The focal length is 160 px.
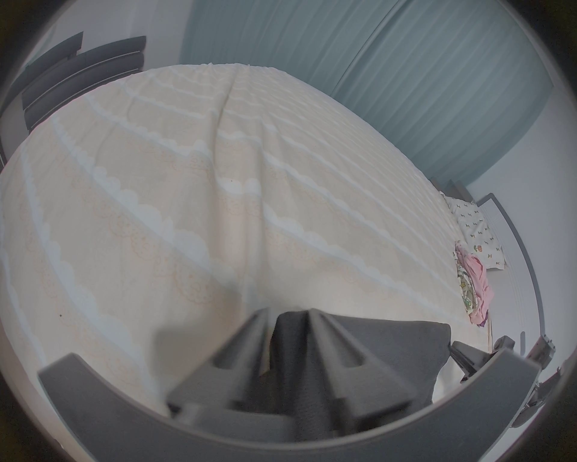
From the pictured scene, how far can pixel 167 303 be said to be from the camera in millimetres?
72

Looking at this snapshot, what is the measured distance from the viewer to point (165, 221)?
3.69 inches

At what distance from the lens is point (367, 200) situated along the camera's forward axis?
24.1 centimetres

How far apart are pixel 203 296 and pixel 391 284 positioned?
20.2 centimetres

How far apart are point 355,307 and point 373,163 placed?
0.388 meters

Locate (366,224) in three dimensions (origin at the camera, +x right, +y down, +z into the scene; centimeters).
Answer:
(10.9, -0.9, 20.3)

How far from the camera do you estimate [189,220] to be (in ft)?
0.332

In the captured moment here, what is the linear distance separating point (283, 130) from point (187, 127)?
156 millimetres

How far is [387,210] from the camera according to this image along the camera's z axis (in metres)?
0.261

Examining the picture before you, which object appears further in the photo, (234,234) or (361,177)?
(361,177)

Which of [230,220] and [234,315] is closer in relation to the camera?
[234,315]

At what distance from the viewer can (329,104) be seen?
2.007ft

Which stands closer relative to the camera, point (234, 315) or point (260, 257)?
point (234, 315)

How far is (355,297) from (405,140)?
5.273 ft

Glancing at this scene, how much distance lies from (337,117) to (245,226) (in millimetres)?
618

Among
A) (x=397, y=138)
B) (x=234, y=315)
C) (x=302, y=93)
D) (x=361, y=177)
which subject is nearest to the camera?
(x=234, y=315)

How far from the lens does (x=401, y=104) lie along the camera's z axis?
0.860m

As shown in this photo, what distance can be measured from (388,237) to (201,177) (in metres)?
0.255

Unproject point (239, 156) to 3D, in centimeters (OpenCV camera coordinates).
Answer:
(-5.3, -8.0, 15.5)

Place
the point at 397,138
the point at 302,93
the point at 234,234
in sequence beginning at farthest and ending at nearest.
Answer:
1. the point at 397,138
2. the point at 302,93
3. the point at 234,234

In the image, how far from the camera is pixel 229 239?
0.356 feet

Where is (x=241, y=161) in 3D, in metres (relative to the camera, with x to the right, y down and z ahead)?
(-0.049, -0.073, 0.153)

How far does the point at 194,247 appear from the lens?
9.4 centimetres
